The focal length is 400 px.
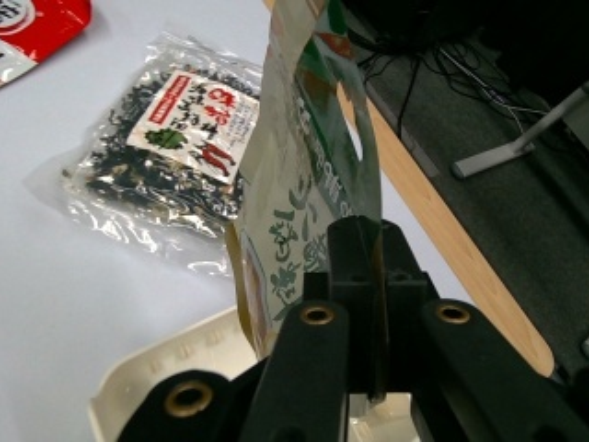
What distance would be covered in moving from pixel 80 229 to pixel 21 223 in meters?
0.042

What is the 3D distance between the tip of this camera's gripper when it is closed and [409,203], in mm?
401

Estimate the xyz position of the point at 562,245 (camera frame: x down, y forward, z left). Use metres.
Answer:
(0.100, 1.516, -1.076)

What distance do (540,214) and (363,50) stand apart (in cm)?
100.8

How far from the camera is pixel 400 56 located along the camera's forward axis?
174.6 cm

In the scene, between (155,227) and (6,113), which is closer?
(155,227)

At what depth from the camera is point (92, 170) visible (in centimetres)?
35.8

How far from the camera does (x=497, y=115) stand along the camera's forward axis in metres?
1.780

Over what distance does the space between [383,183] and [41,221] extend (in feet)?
1.133

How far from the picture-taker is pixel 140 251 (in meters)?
0.359

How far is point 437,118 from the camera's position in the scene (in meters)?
1.640

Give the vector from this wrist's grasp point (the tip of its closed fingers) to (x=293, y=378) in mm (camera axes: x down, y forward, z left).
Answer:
(13, -55, 18)

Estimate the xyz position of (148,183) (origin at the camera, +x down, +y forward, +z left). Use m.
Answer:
(-0.033, 0.360, 0.127)

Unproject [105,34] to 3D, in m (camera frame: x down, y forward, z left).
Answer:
(-0.206, 0.455, 0.206)

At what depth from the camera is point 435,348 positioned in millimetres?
61

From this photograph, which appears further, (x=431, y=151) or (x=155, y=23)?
(x=431, y=151)

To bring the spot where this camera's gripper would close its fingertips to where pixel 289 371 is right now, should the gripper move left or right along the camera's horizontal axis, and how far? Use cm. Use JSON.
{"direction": "left", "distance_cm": 1.9}

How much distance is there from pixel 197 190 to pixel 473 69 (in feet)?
6.334

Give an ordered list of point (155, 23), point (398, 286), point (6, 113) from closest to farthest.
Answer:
point (398, 286), point (6, 113), point (155, 23)

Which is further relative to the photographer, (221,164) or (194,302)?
(221,164)

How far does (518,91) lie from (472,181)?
752mm

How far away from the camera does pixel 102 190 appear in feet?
1.152

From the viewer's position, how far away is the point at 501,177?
1.593 m

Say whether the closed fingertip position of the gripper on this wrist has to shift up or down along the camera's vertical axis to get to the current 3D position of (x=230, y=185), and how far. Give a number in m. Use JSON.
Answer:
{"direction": "up", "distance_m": 0.043}

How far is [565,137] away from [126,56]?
2.023 meters

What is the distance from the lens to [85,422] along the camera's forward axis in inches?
11.53

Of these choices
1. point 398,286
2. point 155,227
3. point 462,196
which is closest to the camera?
point 398,286
